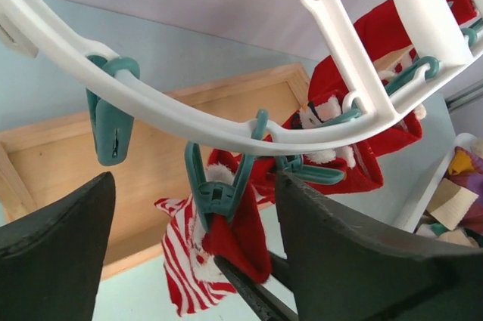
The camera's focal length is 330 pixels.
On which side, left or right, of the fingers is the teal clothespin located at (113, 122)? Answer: Left
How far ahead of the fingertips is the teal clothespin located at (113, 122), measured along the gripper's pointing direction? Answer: 0.9cm
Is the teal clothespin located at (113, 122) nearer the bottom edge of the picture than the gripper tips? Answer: No
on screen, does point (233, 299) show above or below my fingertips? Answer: Below
